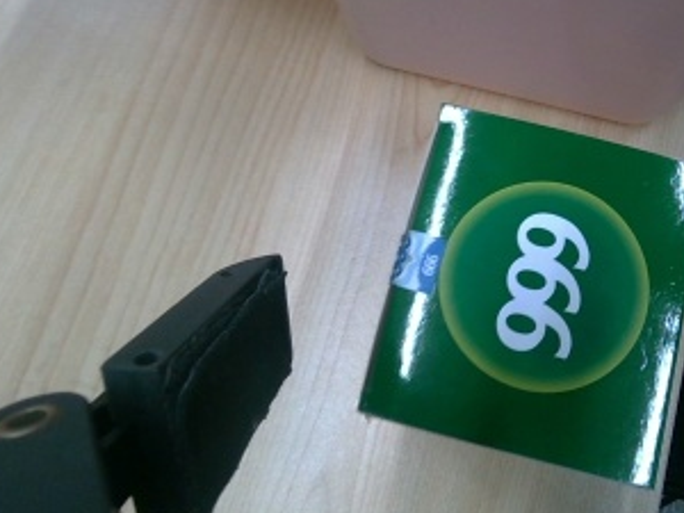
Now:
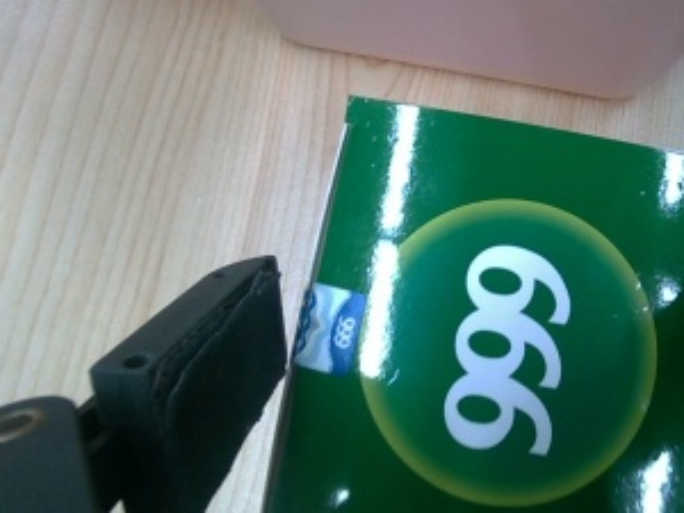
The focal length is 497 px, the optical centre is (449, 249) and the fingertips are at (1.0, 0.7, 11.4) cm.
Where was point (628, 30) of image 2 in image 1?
[645, 69]
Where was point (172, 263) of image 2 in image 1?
[266, 231]
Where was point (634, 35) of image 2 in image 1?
[650, 73]
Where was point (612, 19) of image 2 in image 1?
[633, 59]
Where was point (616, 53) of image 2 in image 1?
[635, 86]
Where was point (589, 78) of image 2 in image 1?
[613, 106]
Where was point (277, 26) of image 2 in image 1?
[363, 49]
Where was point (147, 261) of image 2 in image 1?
[246, 228]
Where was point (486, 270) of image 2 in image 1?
[531, 229]
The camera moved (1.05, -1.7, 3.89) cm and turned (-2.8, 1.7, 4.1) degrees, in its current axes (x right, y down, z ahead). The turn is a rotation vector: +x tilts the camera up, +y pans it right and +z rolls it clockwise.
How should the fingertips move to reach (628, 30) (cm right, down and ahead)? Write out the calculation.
In image 1: (645, 69)
Lens distortion: small
Corrected for the turn = (645, 69) rotated by (2.8, -1.7, -4.1) degrees = (618, 30)
Parallax in x = 618 - 628 = -10 px
Pixels from centre = 618 - 449 = 169 px
Depth = (focal length * move right - pixels from centre * move ahead) / parallax = (497 * 1.05 - 169 * 3.89) / (-10) = (521.85 - 657.41) / (-10) = -135.56 / (-10) = 13.6 cm
Right of the camera = (x - centre x) * depth / focal length = (628 - 449) * 13.6 / 497 = 4.9 cm
Down from the camera = (y - centre y) * depth / focal length = (30 - 249) * 13.6 / 497 = -6.0 cm
From the fingertips = (right, down, depth) - fingertips = (4.9, -6.0, 13.6) - (1.0, 0.7, 11.4) = (3.9, -6.7, 2.2) cm
Would closing now pinch that exact spot? no
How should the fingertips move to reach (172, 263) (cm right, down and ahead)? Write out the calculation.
In image 1: (266, 231)
Lens distortion: small
Corrected for the turn = (266, 231) rotated by (2.8, -1.7, -4.1) degrees = (247, 220)
Parallax in x = 247 - 172 = 75 px
Pixels from centre = 247 - 449 = -202 px
Depth = (focal length * move right - pixels from centre * move ahead) / parallax = (497 * 1.05 - (-202) * 3.89) / 75 = (521.85 - (-785.78)) / 75 = 1307.63 / 75 = 17.4 cm
Right of the camera = (x - centre x) * depth / focal length = (172 - 449) * 17.4 / 497 = -9.7 cm
Down from the camera = (y - centre y) * depth / focal length = (263 - 249) * 17.4 / 497 = 0.5 cm
From the fingertips = (right, down, depth) - fingertips = (-9.7, 0.5, 17.4) - (1.0, 0.7, 11.4) = (-10.7, -0.2, 6.0) cm
Would closing now pinch that exact spot? no
